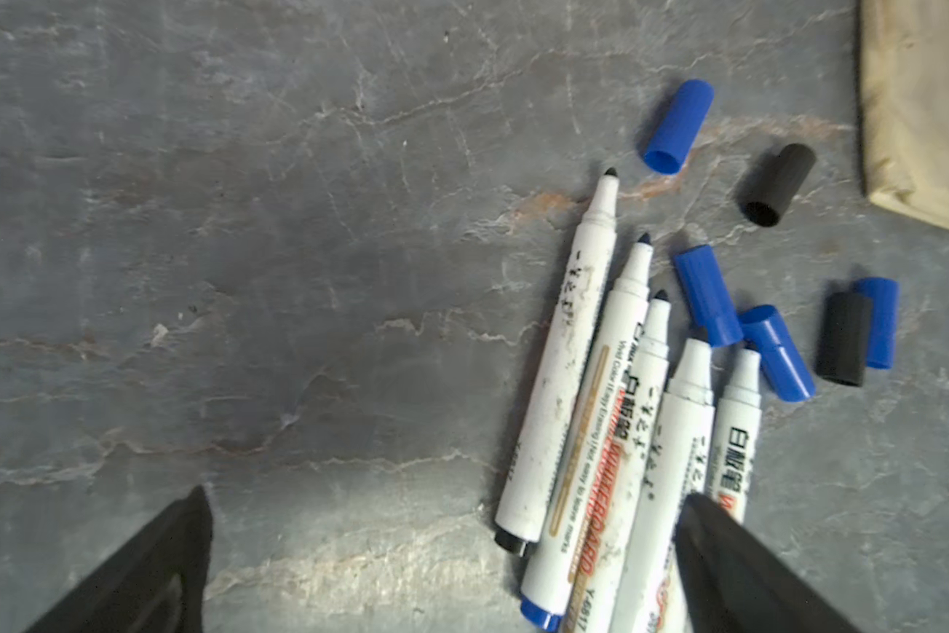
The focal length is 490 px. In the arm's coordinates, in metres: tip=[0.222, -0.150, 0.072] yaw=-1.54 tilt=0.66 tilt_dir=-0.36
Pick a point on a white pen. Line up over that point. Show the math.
White pen: pixel (529, 485)
Going straight down, the gripper lands at: (367, 452)
Gap right in the image: about 0.049 m
Gap up in the image: about -0.010 m
Image right, in the arm's axes = (cos(yaw), sin(yaw)) = (cos(-1.54), sin(-1.54)) = (0.031, -1.000)
Image up, in the arm's axes = (-sin(yaw), cos(yaw)) = (1.000, 0.031)
Move = gap right * image right + gap up * image up = 0.049 * (0.031, -1.000) + (-0.010) * (1.000, 0.031) = (-0.008, -0.049) m
New position = tip + move = (0.222, -0.150) + (-0.008, -0.049) = (0.214, -0.199) m
Distance to move = sqrt((-0.008)^2 + (-0.049)^2) = 0.050 m
Lined up already (within 0.02 m)? 0.050 >= 0.02, so no
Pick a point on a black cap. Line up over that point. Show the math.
Black cap: pixel (781, 178)
Going straight down, the gripper lands at: (367, 452)
Gap right in the image: about 0.161 m
Gap up in the image: about 0.090 m
Image right, in the arm's axes = (cos(yaw), sin(yaw)) = (cos(-1.54), sin(-1.54)) = (0.031, -1.000)
Image up, in the arm's axes = (-sin(yaw), cos(yaw)) = (1.000, 0.031)
Move = gap right * image right + gap up * image up = 0.161 * (0.031, -1.000) + 0.090 * (1.000, 0.031) = (0.095, -0.158) m
New position = tip + move = (0.222, -0.150) + (0.095, -0.158) = (0.317, -0.308) m
Distance to move = sqrt(0.095^2 + (-0.158)^2) = 0.184 m
Lined up already (within 0.02 m)? 0.184 >= 0.02, so no
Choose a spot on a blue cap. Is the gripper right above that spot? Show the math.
Blue cap: pixel (674, 136)
Going straight down, the gripper lands at: (367, 452)
Gap right in the image: about 0.110 m
Gap up in the image: about 0.101 m
Image right, in the arm's axes = (cos(yaw), sin(yaw)) = (cos(-1.54), sin(-1.54)) = (0.031, -1.000)
Image up, in the arm's axes = (-sin(yaw), cos(yaw)) = (1.000, 0.031)
Move = gap right * image right + gap up * image up = 0.110 * (0.031, -1.000) + 0.101 * (1.000, 0.031) = (0.104, -0.107) m
New position = tip + move = (0.222, -0.150) + (0.104, -0.107) = (0.326, -0.257) m
Distance to move = sqrt(0.104^2 + (-0.107)^2) = 0.149 m
Lined up (within 0.02 m)? 0.149 >= 0.02, so no
